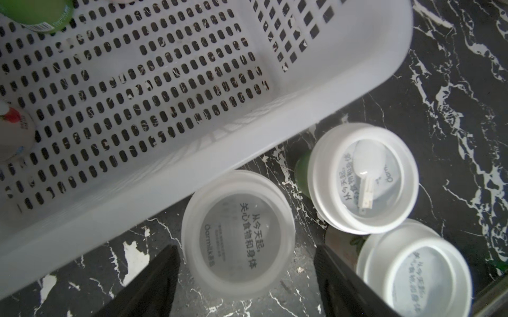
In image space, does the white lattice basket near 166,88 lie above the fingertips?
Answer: Yes.
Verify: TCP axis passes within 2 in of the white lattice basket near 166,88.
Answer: no
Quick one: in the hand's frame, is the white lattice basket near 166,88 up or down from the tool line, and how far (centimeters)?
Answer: The gripper should go 6.4 cm up.
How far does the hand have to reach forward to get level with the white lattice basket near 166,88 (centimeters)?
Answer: 11.7 cm in the pointing direction.
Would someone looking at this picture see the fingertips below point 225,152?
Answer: Yes.
